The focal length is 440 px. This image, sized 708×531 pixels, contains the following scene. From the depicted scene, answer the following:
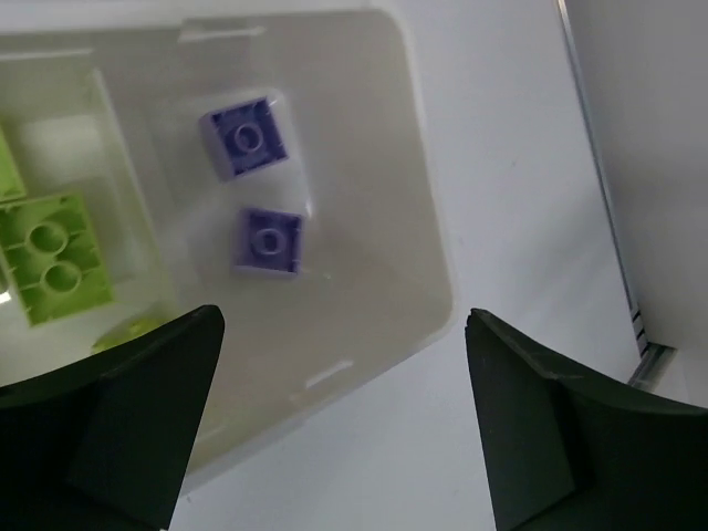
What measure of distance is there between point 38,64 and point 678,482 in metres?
0.175

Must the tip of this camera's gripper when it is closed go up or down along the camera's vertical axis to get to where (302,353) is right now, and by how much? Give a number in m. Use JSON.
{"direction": "down", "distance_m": 0.022}

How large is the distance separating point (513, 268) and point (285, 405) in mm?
265

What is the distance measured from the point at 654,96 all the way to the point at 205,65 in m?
0.426

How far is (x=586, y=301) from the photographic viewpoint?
0.437m

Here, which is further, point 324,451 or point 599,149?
point 599,149

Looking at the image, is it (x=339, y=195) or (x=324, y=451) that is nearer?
(x=339, y=195)

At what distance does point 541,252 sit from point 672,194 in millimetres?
185

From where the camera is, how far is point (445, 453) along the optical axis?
13.50 inches

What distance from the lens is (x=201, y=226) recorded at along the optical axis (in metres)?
0.222

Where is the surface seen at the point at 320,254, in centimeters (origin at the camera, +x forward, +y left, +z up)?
(26.2, 2.0, 0.9)

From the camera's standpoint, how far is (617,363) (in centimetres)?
48.7

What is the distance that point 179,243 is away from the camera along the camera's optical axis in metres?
0.216

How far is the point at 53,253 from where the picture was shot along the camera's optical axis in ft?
0.549

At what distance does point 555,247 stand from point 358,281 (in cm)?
23.4

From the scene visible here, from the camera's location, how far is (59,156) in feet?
0.602

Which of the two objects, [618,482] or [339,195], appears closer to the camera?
[618,482]

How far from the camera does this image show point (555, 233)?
0.396 meters

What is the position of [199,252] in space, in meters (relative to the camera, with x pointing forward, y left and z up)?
(0.222, 0.079, 0.009)

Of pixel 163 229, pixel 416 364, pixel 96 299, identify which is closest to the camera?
pixel 96 299

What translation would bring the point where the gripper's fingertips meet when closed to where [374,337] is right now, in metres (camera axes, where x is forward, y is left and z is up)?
(0.053, -0.016, -0.015)

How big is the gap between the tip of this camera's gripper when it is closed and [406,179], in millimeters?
81

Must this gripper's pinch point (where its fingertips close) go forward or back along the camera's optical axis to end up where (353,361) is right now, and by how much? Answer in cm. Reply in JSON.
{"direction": "forward", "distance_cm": 3.7}

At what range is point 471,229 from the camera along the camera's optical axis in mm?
335

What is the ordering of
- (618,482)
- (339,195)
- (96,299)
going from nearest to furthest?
(618,482) < (96,299) < (339,195)

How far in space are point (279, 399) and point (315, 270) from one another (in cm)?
10.7

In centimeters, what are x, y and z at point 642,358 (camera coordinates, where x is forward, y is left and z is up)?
(54.9, -36.8, -11.4)
